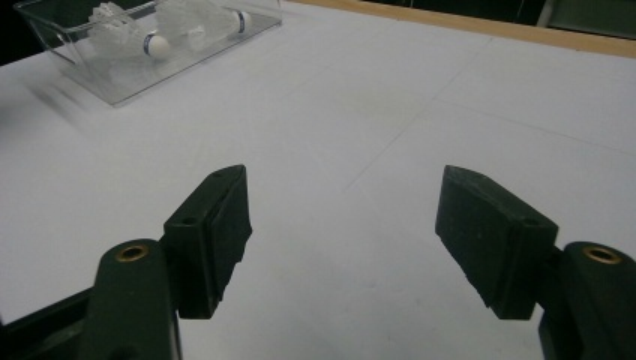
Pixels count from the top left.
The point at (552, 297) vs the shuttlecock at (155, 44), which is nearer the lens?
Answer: the point at (552, 297)
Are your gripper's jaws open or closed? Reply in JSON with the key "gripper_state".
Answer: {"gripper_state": "open"}
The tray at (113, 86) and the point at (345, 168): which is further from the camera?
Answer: the tray at (113, 86)
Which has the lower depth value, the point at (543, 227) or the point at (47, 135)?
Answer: the point at (543, 227)
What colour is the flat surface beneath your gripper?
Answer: White or light grey
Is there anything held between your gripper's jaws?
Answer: No, there is nothing between the jaws.
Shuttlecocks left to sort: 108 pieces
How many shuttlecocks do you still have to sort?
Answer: I still have 108 shuttlecocks left to sort.
